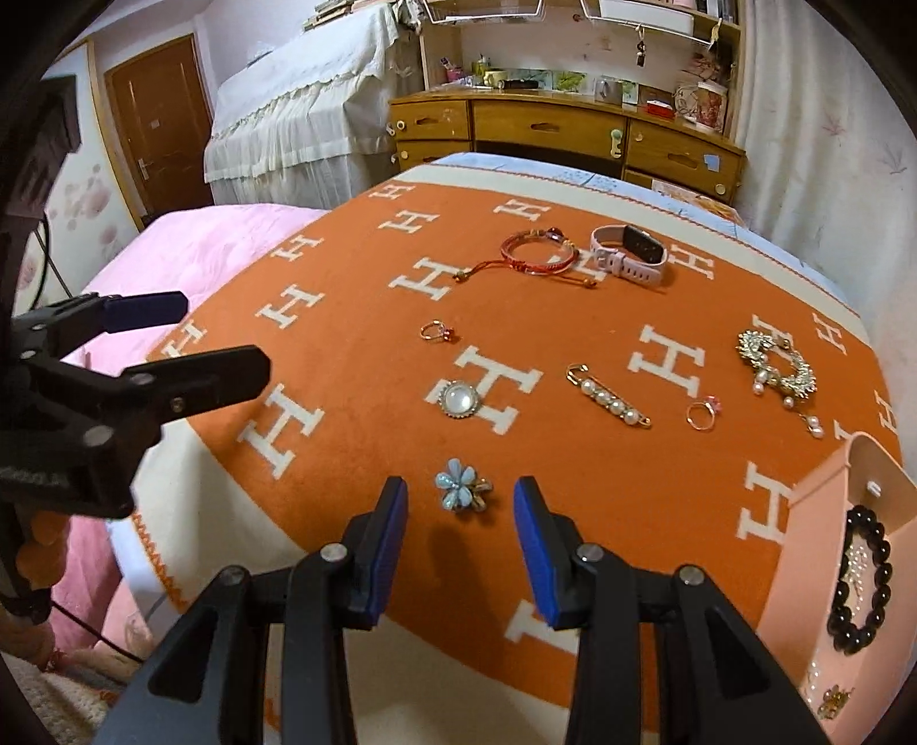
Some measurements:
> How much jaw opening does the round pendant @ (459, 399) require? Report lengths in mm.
I'd say 21 mm.
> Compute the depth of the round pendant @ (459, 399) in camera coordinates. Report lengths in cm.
It's about 17.8 cm away.
